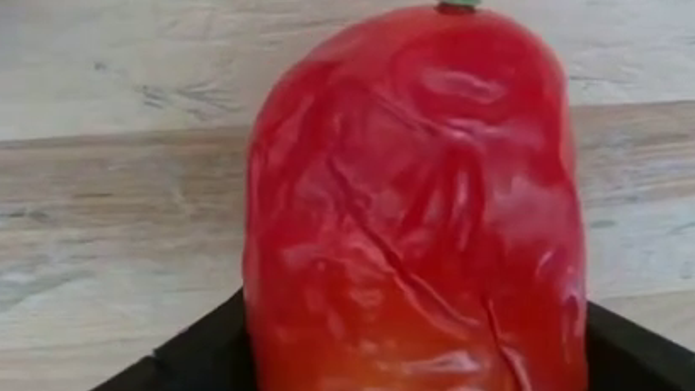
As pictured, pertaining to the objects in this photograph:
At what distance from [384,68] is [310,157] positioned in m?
0.015

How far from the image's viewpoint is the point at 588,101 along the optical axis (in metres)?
0.113

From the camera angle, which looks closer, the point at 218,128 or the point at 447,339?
the point at 447,339

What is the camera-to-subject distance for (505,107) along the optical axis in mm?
71

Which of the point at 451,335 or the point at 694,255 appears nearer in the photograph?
the point at 451,335

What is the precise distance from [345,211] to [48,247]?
0.261ft

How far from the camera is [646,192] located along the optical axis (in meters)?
0.121

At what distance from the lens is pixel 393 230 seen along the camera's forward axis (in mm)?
72

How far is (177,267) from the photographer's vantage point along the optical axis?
4.80 inches

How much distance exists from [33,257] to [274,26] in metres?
0.072

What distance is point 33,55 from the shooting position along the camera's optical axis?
10.5cm

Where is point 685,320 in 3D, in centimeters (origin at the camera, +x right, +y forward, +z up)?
(8.4, 13.3, -3.1)

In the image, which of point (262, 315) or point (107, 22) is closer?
point (262, 315)

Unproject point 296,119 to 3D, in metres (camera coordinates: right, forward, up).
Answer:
(-0.007, 0.075, 0.010)

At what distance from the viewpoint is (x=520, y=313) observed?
0.073m

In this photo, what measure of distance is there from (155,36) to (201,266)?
0.049 meters

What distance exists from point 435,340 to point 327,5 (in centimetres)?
6.6

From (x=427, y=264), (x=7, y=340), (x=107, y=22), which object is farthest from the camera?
(x=7, y=340)

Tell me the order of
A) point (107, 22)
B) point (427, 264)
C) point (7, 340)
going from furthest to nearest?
1. point (7, 340)
2. point (107, 22)
3. point (427, 264)

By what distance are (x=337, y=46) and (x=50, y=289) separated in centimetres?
8.9

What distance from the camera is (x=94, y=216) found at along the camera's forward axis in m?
0.117

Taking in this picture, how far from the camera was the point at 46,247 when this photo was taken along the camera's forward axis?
11.9 centimetres

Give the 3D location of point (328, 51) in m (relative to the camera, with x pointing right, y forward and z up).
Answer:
(-0.003, 0.077, 0.020)
